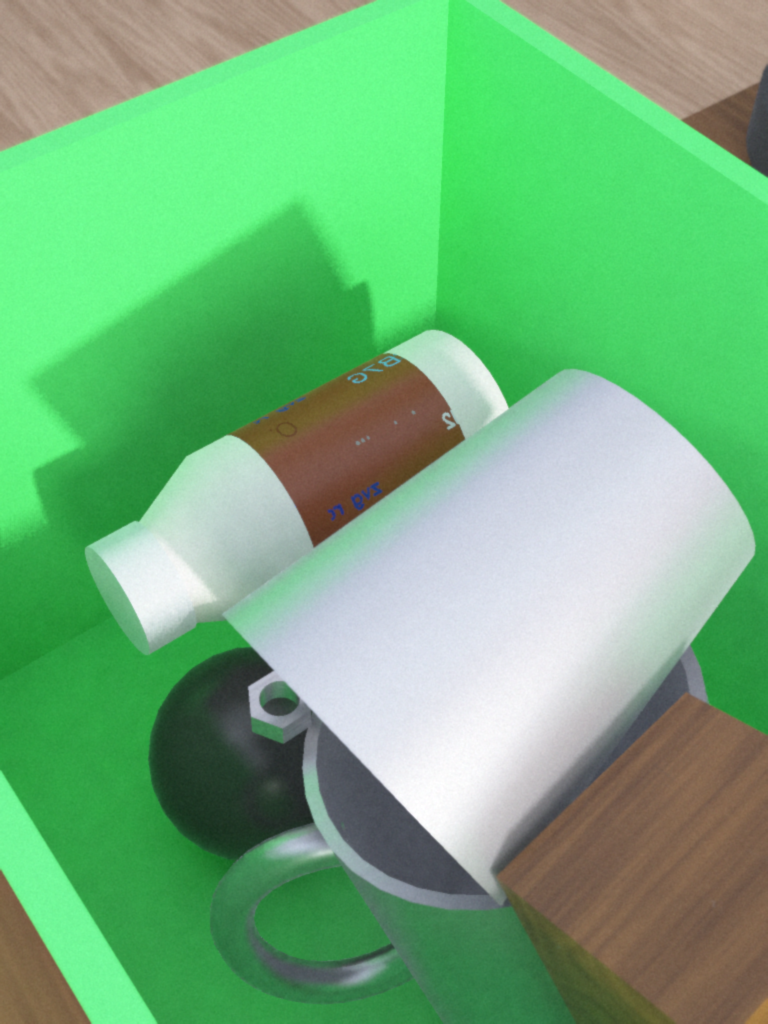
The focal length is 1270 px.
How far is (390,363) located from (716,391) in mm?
82

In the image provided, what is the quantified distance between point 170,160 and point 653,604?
6.26 inches

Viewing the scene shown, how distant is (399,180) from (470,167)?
20 mm

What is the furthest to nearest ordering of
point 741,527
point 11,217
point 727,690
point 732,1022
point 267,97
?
point 727,690
point 267,97
point 11,217
point 741,527
point 732,1022

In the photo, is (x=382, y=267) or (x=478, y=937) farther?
(x=382, y=267)

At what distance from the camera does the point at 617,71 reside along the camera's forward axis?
2.03m

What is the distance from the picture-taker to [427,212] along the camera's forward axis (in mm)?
369

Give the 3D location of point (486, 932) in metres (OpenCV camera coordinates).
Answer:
(0.019, 0.079, 0.239)

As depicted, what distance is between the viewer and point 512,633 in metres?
0.21

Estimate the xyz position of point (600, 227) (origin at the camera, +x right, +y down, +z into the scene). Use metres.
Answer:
(0.054, -0.070, 0.315)

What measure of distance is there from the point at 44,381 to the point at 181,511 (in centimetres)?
5.2

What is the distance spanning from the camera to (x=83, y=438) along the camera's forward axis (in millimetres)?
341

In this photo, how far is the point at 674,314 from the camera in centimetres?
30.8

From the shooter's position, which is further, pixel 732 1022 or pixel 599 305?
pixel 599 305

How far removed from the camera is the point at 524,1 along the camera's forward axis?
2162mm

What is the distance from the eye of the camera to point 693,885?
0.20 m

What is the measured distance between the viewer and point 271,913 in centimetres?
34.2

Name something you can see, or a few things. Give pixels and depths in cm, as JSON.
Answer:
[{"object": "nut", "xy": [277, 724], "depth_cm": 26.9}, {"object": "cup", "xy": [508, 611], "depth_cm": 21.1}]
